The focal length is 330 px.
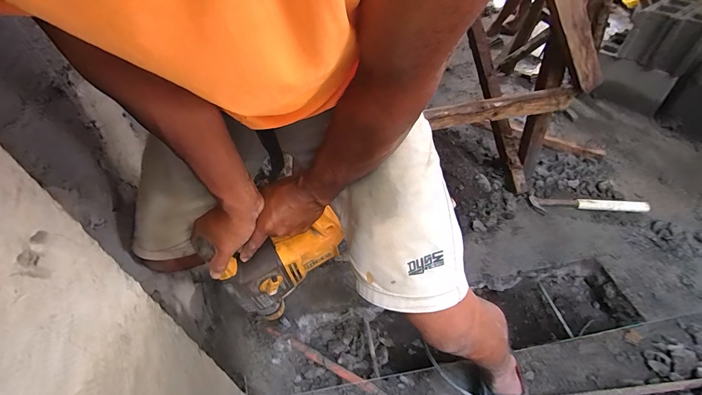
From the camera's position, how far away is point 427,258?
0.389 m

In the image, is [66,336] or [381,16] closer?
[381,16]

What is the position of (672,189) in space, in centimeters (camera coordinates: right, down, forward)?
(113.0, -2.8, 113.6)

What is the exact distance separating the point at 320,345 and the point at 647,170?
131.4 cm

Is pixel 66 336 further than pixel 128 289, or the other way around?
pixel 128 289

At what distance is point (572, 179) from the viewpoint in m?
1.092

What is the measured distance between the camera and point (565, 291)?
990mm

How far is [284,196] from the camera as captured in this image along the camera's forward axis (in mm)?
481

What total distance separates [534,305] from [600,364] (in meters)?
0.227

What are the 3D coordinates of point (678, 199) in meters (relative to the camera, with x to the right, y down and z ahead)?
(1.139, 0.006, 1.124)

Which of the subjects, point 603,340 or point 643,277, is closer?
point 603,340

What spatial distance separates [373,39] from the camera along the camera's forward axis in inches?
9.01

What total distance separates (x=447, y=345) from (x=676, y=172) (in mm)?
1281

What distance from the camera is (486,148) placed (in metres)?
1.127

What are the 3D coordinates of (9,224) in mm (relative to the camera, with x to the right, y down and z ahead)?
(-210, 17, 205)

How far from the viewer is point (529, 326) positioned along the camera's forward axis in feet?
3.100

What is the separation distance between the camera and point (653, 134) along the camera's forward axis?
3.888ft

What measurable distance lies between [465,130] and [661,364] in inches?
31.91

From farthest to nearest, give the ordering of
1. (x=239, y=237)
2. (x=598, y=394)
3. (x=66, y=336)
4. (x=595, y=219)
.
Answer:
(x=595, y=219), (x=598, y=394), (x=239, y=237), (x=66, y=336)

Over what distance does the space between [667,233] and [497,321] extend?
0.901m

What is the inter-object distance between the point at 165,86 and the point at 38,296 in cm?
20.1

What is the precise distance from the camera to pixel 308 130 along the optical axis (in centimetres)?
45.8

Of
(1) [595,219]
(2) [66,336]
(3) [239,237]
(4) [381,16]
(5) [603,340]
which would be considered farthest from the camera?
(1) [595,219]
